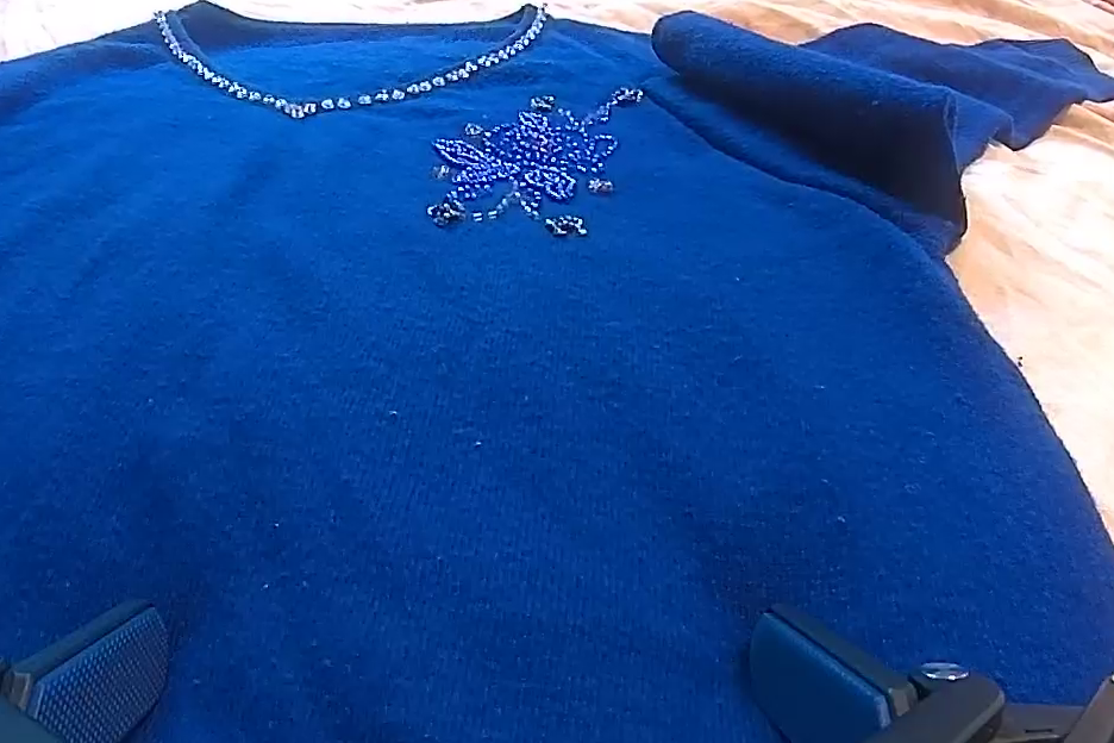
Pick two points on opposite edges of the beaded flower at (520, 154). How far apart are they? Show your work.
True size ≈ 5.7 cm
Edge pixels: (434, 147), (607, 162)
Size in pixels = √((607 − 434)² + (162 − 147)²) = 174 px
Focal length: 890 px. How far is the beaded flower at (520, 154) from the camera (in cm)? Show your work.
Distance = focal length × true size / size in pixels = 890 × 5.7 / 174 = 29.2 cm
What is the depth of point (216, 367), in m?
0.19
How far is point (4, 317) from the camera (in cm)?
20.6
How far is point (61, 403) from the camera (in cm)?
18.1
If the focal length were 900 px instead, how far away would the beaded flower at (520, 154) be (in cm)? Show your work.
Distance = focal length × true size / size in pixels = 900 × 5.7 / 174 = 29.5 cm
